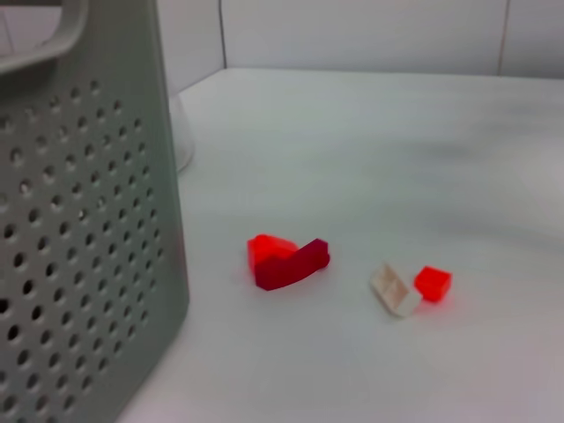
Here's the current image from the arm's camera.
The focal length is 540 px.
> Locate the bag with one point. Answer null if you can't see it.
null
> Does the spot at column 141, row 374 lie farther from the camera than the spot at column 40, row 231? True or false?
true
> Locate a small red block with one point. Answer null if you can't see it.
column 432, row 282
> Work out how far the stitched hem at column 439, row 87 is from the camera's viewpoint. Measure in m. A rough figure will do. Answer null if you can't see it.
null
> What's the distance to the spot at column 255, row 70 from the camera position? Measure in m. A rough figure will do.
0.80
